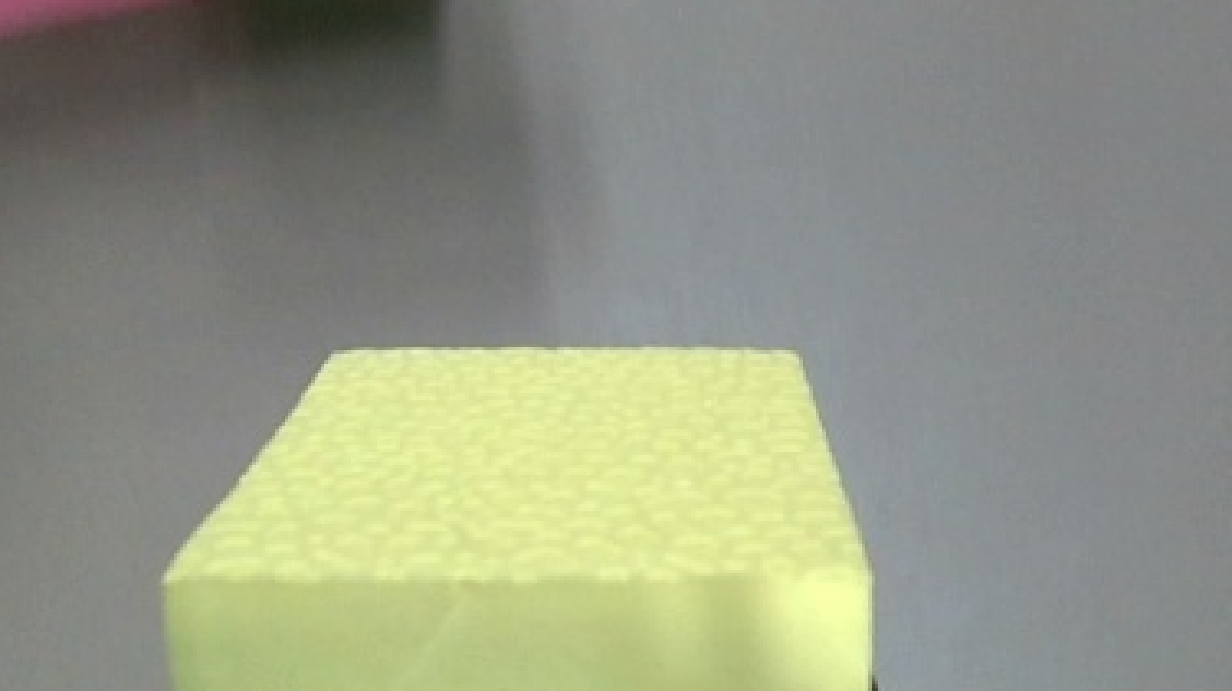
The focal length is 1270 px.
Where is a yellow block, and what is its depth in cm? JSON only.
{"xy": [519, 630], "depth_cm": 10.7}
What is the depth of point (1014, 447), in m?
0.34
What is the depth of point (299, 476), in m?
0.12
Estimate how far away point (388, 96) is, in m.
0.32
